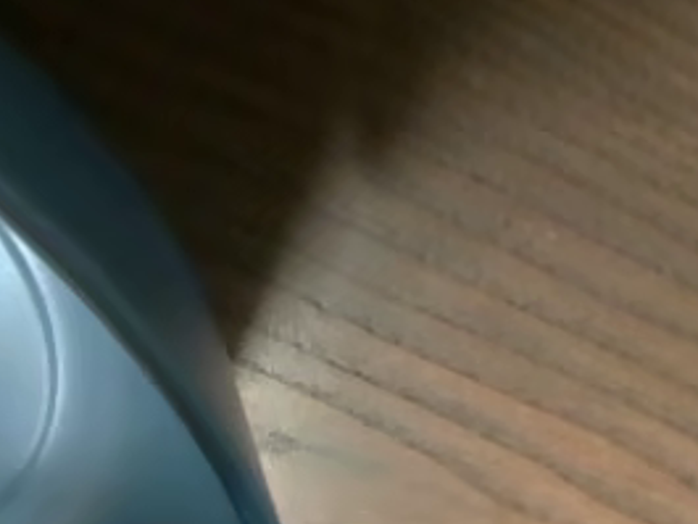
1. Guess how far point (401, 46) is from the lens. Give it in inches.
4.6
2. Depth estimate for point (296, 369), please. Give it in inches.
5.5
3. Under 10 inches from the camera, point (335, 222)? (Y/N)
Y
4. Check whether point (40, 64) lies at a greater depth than point (404, 464). (Y/N)
N
5. What's the z-distance of point (686, 211) from the camera (inches)?
5.3
6. Find the depth of point (538, 206). Give it in inches.
5.2
